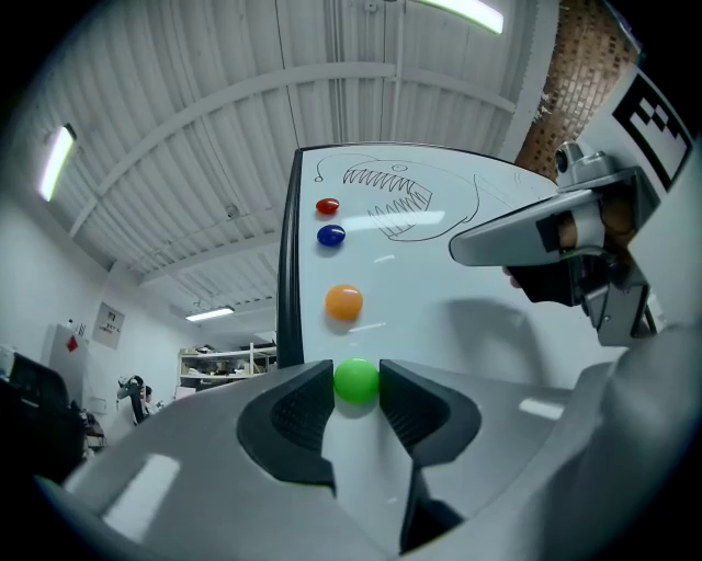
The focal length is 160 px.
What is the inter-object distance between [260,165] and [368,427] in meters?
1.80

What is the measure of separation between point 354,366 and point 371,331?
2.8 cm

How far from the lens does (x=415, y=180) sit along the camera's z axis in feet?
0.81

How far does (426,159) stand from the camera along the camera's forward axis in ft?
1.01

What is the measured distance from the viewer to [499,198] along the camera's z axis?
237 mm

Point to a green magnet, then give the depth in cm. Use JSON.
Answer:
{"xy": [357, 381], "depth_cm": 10.6}

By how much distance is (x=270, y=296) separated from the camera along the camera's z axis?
281.7 centimetres

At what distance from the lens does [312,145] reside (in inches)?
46.11

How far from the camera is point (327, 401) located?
0.317ft

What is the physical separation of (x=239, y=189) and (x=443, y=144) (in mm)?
2097

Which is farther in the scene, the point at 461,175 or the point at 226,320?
the point at 226,320

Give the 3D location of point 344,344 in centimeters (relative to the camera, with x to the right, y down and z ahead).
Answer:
(-0.6, 4.6, 11.3)

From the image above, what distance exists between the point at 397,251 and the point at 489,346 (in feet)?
0.42

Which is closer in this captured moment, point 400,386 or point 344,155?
point 400,386

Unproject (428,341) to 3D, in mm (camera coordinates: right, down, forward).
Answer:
(56, 46, 113)

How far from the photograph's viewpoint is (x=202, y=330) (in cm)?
272.9

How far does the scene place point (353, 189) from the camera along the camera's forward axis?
0.735 feet

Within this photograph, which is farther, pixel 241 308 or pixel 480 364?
pixel 241 308
